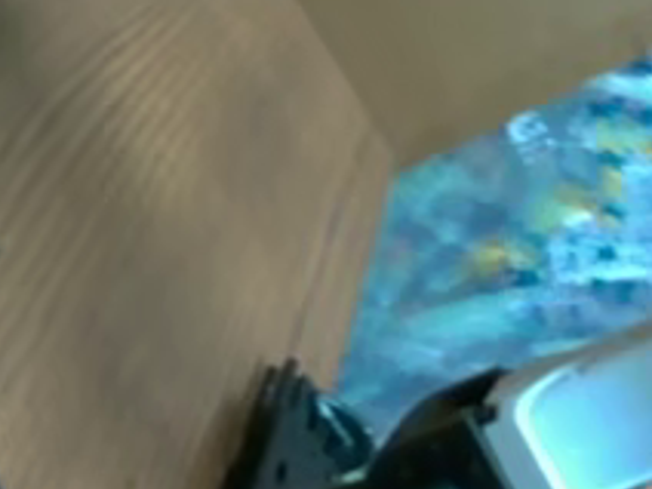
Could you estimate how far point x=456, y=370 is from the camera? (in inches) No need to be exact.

Around 43 in

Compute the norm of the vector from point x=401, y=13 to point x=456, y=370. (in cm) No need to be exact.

Around 40 cm

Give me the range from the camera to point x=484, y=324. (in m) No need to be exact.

Around 1.07 m

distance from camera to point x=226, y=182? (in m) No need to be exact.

Around 0.66 m

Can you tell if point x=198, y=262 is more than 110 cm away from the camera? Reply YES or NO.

NO

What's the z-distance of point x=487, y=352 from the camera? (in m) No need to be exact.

Around 1.08 m

